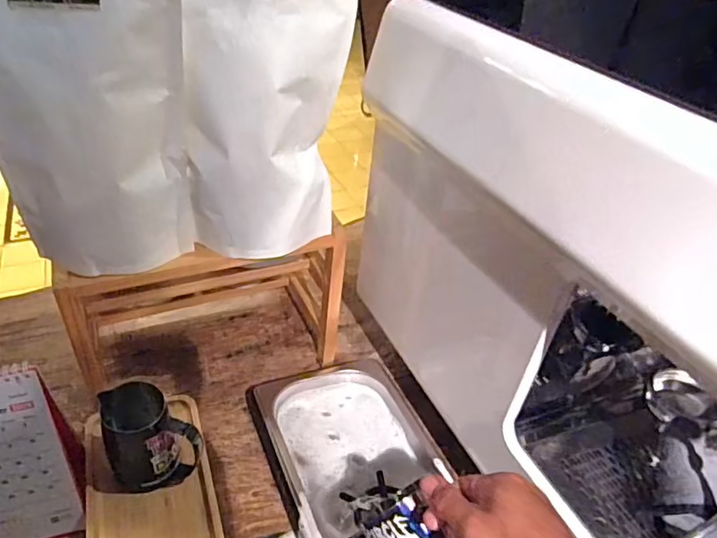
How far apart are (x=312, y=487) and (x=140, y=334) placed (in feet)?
1.270

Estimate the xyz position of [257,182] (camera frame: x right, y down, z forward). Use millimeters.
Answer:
(-105, -87, 551)

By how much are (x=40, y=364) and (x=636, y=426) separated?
0.784 m

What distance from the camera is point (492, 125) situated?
0.471 meters

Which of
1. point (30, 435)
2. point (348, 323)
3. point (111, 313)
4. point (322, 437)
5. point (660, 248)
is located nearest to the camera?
point (660, 248)

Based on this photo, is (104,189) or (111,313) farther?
(111,313)

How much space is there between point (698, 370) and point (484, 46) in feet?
0.985

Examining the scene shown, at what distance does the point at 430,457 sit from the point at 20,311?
0.691 m

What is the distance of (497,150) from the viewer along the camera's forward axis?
0.466 meters

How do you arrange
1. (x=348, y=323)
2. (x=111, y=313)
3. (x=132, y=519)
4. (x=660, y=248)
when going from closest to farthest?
(x=660, y=248) < (x=132, y=519) < (x=111, y=313) < (x=348, y=323)

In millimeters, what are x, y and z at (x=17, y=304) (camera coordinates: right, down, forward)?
(-578, 58, 847)

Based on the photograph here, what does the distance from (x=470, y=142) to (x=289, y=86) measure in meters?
0.173

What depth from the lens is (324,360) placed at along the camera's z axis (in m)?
0.772

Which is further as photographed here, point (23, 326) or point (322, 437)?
point (23, 326)

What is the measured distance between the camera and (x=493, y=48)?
478 millimetres

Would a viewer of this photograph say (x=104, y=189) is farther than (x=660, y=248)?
Yes

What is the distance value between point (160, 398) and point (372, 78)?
0.418 meters

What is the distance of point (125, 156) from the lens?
1.653 ft

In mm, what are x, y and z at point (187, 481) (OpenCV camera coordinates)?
(-190, 236, 563)

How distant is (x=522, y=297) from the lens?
0.471m

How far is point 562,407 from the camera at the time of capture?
618 millimetres

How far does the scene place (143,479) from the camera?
54.5cm

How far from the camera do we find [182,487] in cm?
56.0
